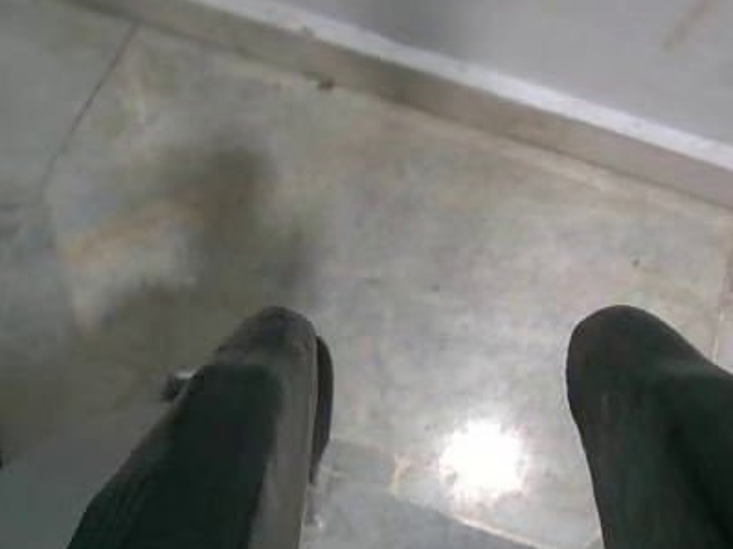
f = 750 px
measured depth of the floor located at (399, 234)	65.5 centimetres
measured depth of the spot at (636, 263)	65.0 centimetres
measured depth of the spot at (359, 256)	65.3 centimetres
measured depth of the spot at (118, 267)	64.4 centimetres
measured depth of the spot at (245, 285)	65.5 centimetres
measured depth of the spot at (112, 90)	65.7 centimetres
